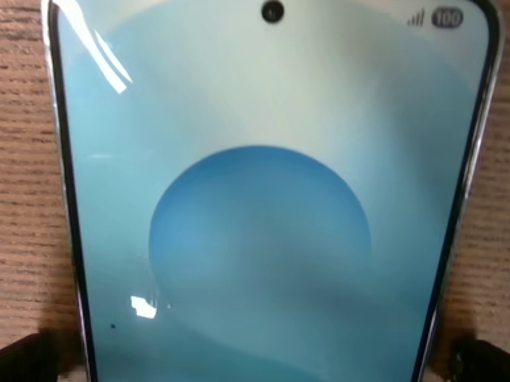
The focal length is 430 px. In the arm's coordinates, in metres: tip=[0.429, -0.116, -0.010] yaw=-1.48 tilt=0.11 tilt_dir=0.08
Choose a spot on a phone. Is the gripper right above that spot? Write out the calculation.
Phone: at (272, 98)
Going straight down, the gripper lands at: (259, 359)
Offset right in the picture ≈ 0.002 m
Offset up in the picture ≈ 0.057 m
Picture right, in the arm's axes = (cos(yaw), sin(yaw)) = (cos(-1.48), sin(-1.48)) = (0.091, -0.996)
Picture up, in the arm's axes = (-sin(yaw), cos(yaw)) = (0.996, 0.091)
Move = offset right × picture right + offset up × picture up = 0.002 × (0.091, -0.996) + 0.057 × (0.996, 0.091) = (0.057, 0.003) m
Goal = tip + move = (0.429, -0.116) + (0.057, 0.003) = (0.486, -0.113) m
Length of the move = √(0.057² + 0.003²) = 0.057 m
Lined up (within 0.02 m)? 0.057 ≥ 0.02, so no
